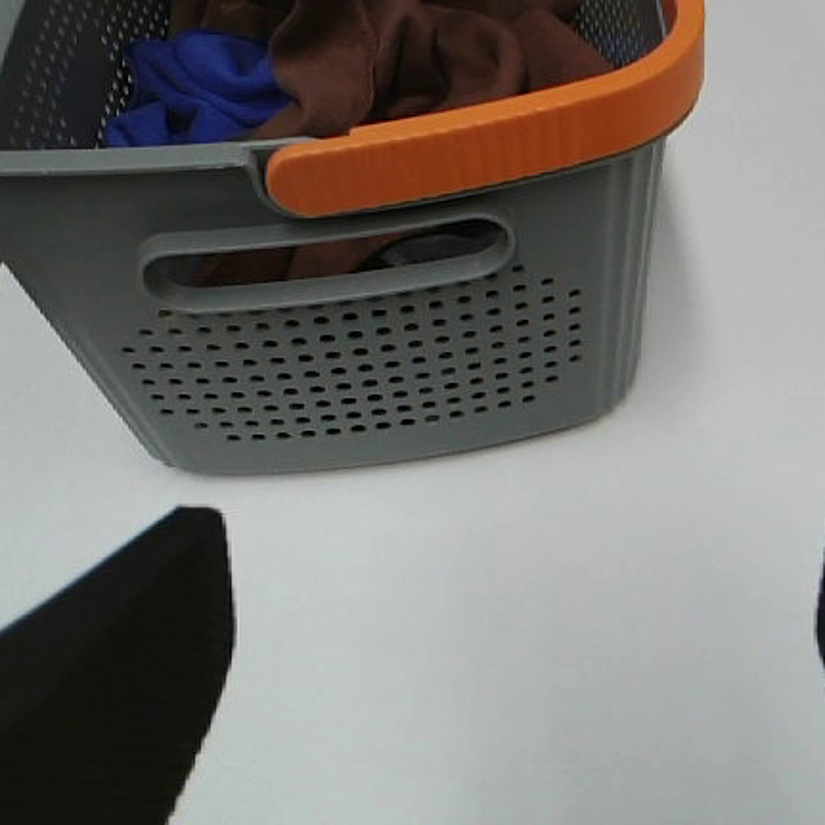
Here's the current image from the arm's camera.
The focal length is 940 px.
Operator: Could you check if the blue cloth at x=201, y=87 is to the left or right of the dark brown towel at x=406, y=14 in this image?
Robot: left
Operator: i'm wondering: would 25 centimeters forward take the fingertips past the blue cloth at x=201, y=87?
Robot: no
